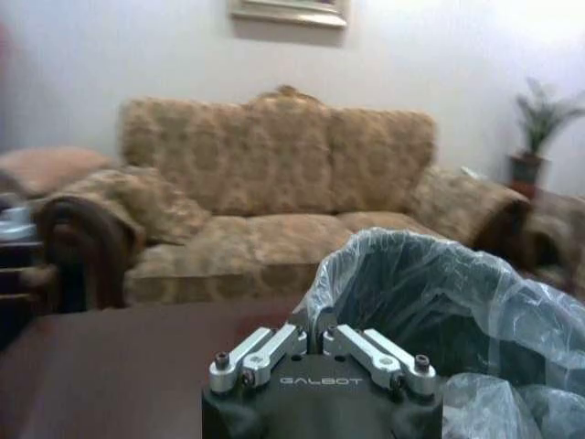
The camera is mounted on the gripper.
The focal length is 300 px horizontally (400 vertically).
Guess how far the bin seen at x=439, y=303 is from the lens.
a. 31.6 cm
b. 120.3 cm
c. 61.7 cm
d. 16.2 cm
a
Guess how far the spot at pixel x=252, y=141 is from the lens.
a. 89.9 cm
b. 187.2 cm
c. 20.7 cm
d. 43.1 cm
b
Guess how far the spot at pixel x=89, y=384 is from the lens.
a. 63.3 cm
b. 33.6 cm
a
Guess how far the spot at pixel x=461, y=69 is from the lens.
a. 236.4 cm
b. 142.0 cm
a
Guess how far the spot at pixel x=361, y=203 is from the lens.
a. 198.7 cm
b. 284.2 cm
a
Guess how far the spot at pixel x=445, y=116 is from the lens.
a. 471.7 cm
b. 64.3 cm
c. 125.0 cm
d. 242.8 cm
d
